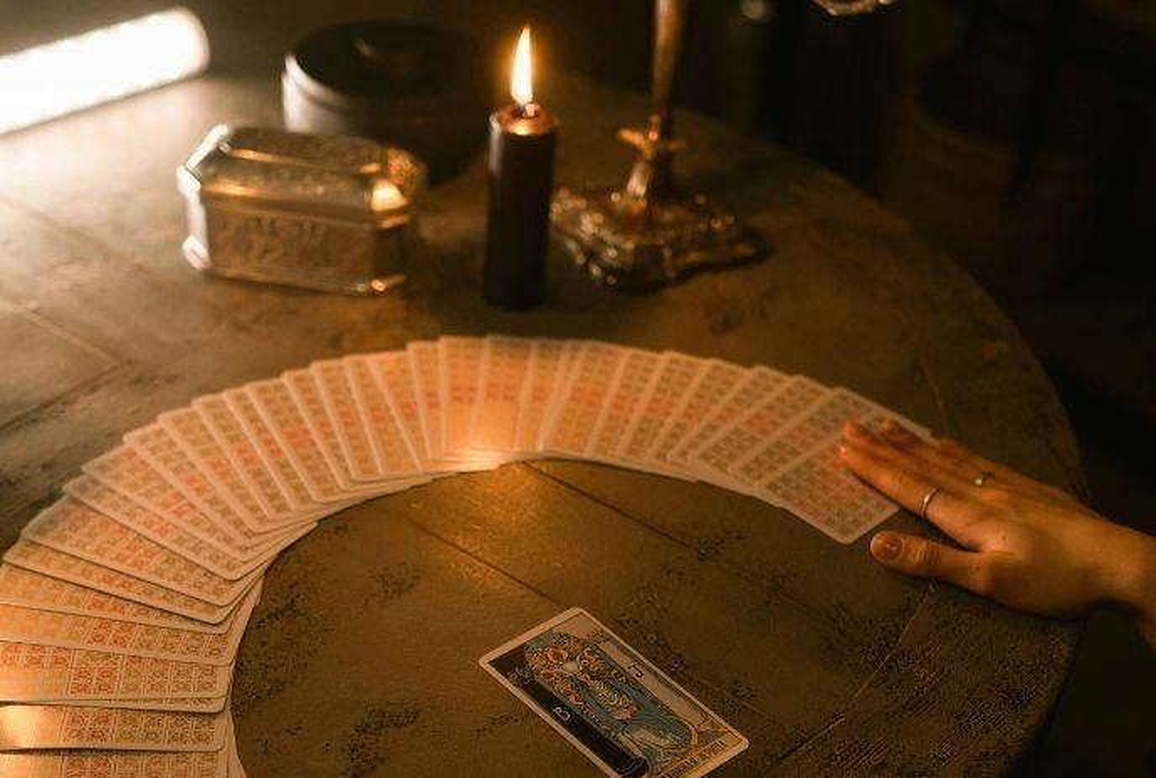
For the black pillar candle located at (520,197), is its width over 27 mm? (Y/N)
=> Y
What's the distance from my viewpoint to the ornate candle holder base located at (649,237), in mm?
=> 1407 mm
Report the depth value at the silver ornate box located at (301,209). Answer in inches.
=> 51.2 in
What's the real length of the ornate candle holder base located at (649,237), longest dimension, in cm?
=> 14.8 cm
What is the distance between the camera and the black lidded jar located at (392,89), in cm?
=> 143.3 cm
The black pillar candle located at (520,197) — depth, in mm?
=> 1293 mm
